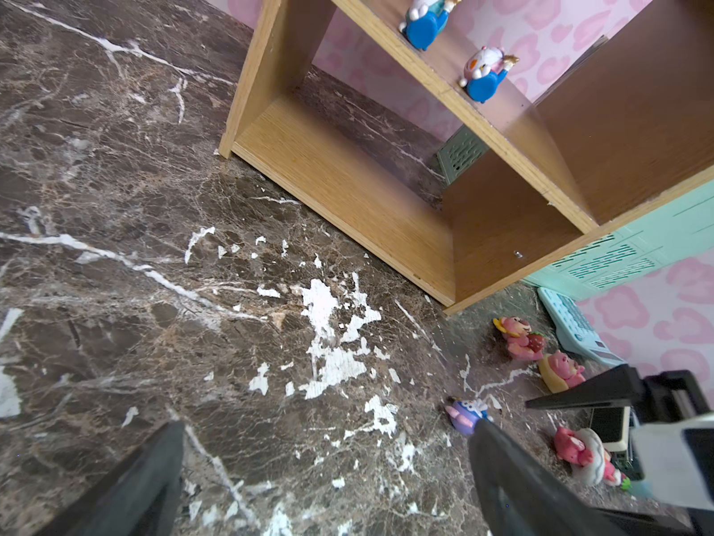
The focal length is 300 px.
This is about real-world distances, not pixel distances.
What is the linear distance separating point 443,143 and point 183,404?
68.3 cm

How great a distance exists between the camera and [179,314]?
0.668 ft

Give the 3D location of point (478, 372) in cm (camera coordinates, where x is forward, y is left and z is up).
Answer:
(37.5, -14.3, -11.7)

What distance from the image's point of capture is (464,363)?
0.367 metres

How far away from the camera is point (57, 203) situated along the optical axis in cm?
18.9

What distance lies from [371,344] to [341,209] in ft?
0.458

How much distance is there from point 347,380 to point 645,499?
49.7 centimetres

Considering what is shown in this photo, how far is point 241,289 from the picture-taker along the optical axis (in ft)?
0.791

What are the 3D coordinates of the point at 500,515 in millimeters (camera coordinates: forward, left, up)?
(86, -39, -63)

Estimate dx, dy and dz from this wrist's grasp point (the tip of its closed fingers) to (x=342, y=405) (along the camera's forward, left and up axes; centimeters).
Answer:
(15.3, 0.4, -5.6)

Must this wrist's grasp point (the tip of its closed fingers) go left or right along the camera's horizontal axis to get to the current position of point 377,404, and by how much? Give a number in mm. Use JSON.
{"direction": "right", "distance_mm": 26}

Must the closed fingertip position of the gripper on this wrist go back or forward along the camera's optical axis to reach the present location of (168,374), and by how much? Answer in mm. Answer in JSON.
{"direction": "forward", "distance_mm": 88}

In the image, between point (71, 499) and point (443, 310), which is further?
point (443, 310)

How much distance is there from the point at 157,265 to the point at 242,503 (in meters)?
0.160

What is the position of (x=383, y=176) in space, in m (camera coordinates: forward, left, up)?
(0.426, -0.035, 0.120)

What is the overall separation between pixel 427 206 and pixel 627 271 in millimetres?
407

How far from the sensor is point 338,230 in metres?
0.348

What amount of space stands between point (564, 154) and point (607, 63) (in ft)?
0.384

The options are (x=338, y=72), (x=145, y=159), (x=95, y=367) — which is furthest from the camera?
(x=338, y=72)

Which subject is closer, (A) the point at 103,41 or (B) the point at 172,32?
(A) the point at 103,41

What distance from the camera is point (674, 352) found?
62.8cm

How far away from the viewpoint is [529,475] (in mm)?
74

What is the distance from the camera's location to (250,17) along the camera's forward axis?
1.521 ft

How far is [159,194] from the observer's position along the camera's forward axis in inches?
9.30

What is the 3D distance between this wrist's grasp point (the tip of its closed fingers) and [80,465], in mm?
149

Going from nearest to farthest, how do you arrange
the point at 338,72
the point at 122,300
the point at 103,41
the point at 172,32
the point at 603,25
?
the point at 122,300 < the point at 103,41 < the point at 172,32 < the point at 338,72 < the point at 603,25
